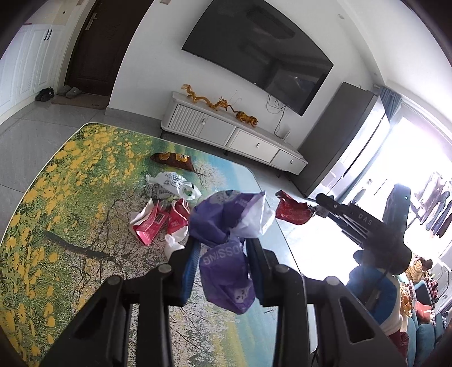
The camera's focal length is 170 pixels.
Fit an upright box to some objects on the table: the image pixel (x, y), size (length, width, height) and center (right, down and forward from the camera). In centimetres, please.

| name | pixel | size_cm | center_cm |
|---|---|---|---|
| pink snack package | [146, 231] | [6.1, 3.3, 3.2] | [-11.7, 6.4, 24.7] |

